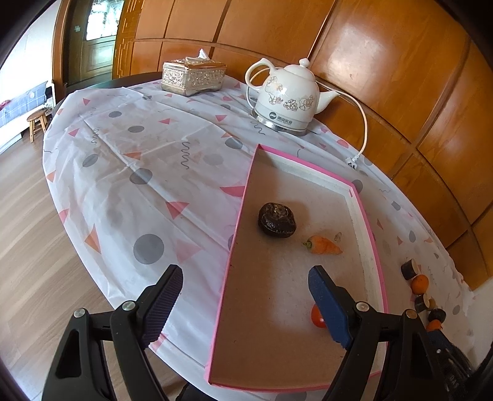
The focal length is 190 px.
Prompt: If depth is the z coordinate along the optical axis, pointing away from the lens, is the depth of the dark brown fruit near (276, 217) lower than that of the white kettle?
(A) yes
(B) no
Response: (A) yes

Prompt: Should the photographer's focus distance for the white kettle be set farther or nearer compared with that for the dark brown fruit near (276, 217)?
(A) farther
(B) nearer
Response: (A) farther

